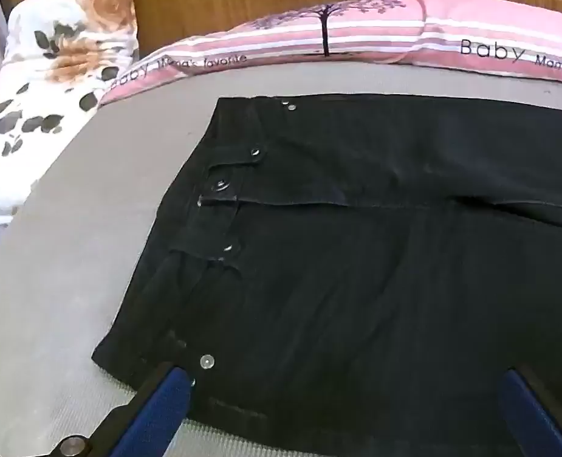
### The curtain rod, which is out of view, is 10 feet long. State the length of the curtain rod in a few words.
10 feet

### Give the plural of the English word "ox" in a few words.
Oxen

### Which has the lower depth value, the black pants at (403, 284) or the bed at (56, 236)?
The black pants.

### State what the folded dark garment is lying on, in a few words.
A beige bed surface.

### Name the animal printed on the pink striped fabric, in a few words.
No animal; it's a tree.

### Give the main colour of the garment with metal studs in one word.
Black

